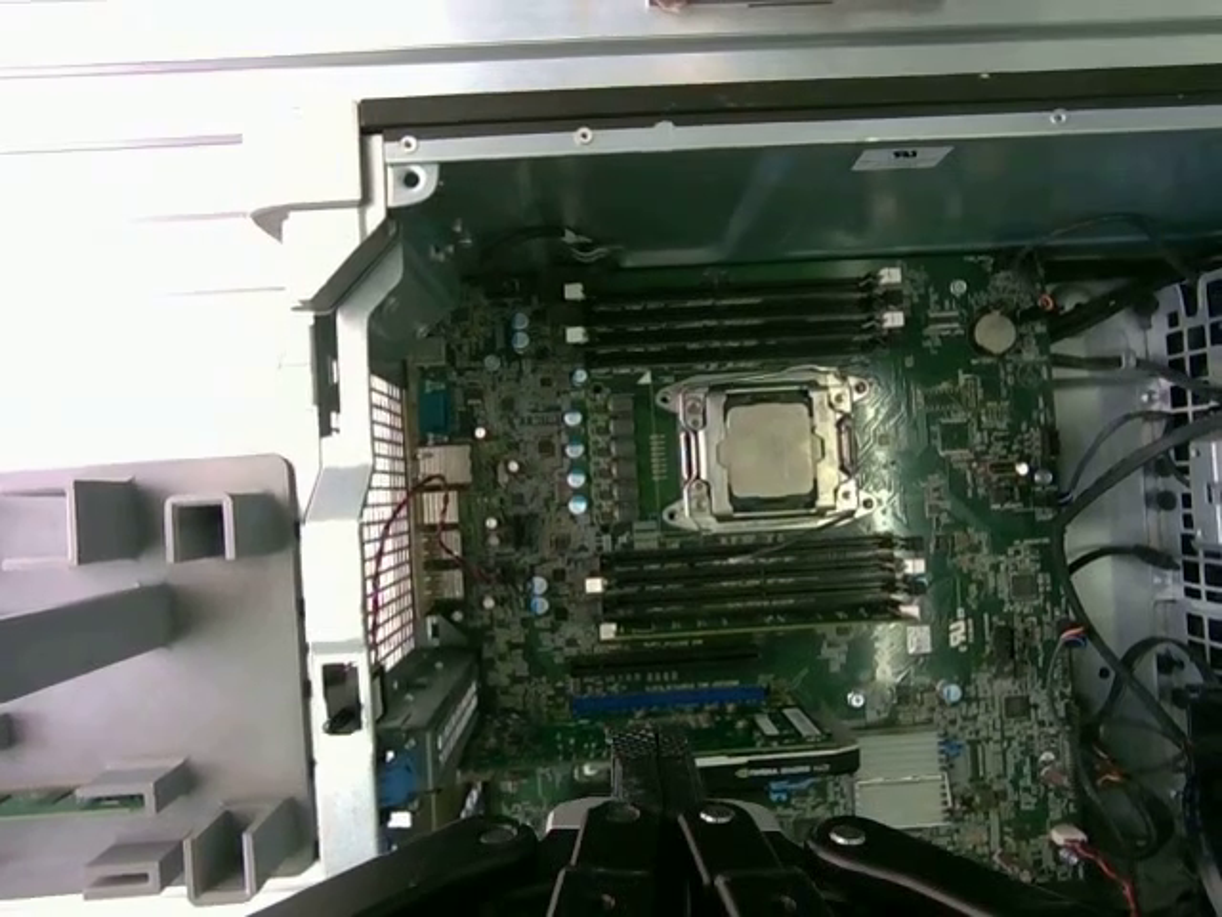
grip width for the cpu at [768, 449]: 0.04 m.
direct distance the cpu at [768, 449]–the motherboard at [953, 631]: 0.13 m.
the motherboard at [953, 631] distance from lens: 0.36 m.
